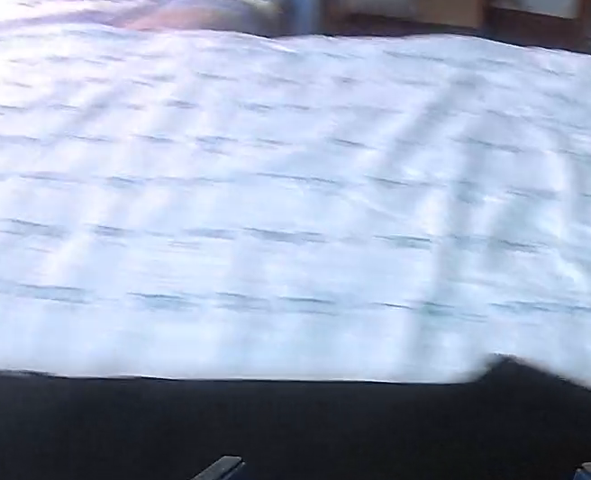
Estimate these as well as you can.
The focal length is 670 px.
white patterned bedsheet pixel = (295,213)
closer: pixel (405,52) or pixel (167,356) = pixel (167,356)
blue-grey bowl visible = no
